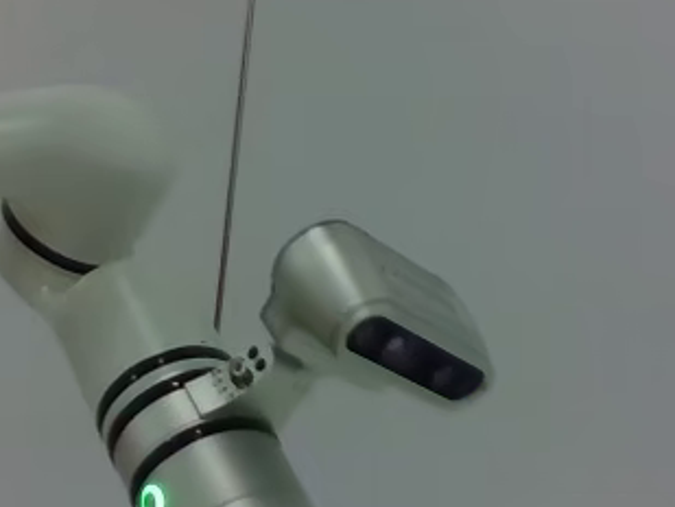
The distance from the camera to the point at (287, 438) is 29.7 inches.
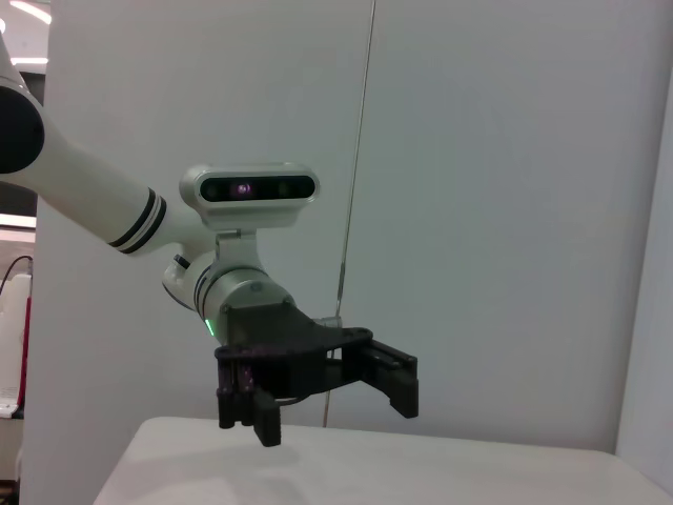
The distance from the camera to the point at (188, 410) is 30.3 inches.
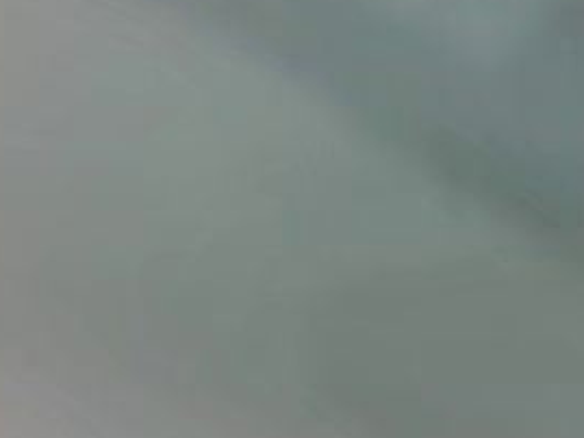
The distance from the camera to the point at (328, 61) is 17.5 inches.
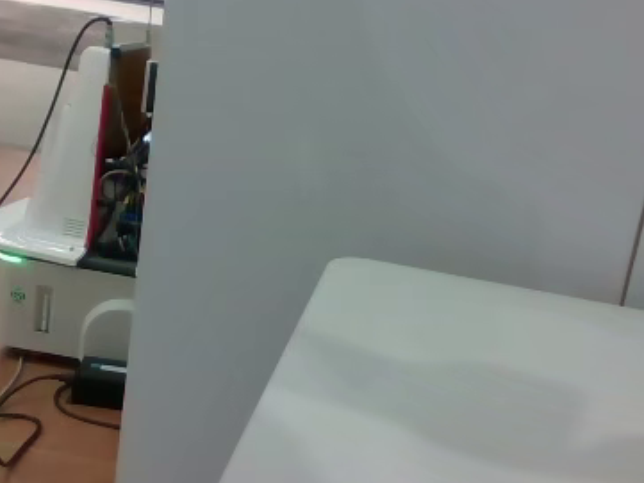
The distance from the camera to the point at (145, 95) is 84.6 inches.
